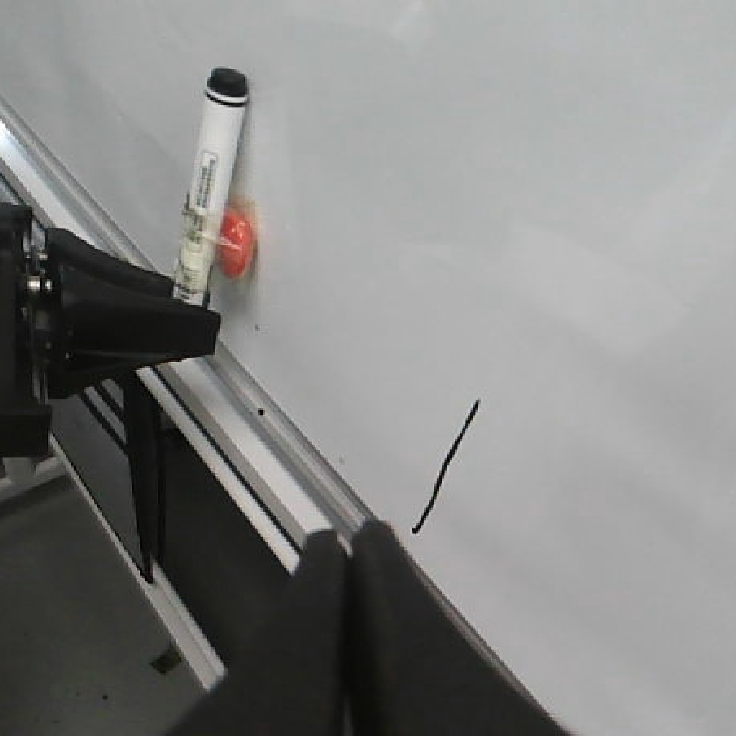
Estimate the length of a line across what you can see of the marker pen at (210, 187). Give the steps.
Physical size ≈ 9.8 cm
Opposite edges: (190, 303), (231, 69)
Apparent size = sqrt((231 - 190)^2 + (303 - 69)^2) = 238 px
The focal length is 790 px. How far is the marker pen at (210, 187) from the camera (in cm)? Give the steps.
Distance = focal length * physical size / apparent size = 790 * 9.8 / 238 = 32.5 cm
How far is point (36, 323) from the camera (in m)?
0.302
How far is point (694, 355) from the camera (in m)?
0.191
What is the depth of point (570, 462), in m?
0.234
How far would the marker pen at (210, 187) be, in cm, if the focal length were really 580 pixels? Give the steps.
Distance = focal length * physical size / apparent size = 580 * 9.8 / 238 = 23.9 cm
